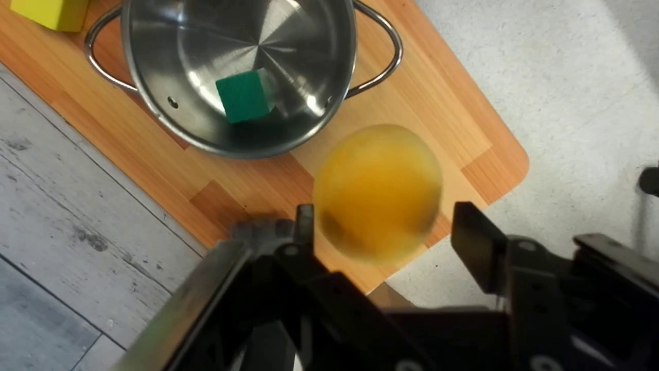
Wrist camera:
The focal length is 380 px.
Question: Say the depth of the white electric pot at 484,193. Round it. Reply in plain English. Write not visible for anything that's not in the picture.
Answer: not visible

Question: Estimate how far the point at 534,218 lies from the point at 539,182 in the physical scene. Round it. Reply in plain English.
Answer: Looks like 10cm.

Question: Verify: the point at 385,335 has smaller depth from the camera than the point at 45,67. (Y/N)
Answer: Y.

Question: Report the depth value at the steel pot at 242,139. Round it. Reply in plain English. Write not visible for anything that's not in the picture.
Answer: The depth is 25cm.

